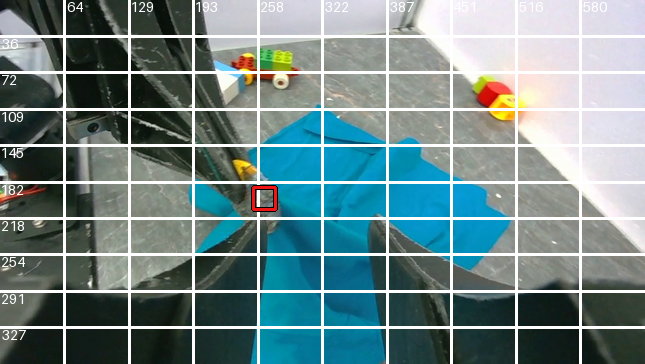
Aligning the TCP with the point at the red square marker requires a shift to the left.
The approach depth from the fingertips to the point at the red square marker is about 1.7 cm.
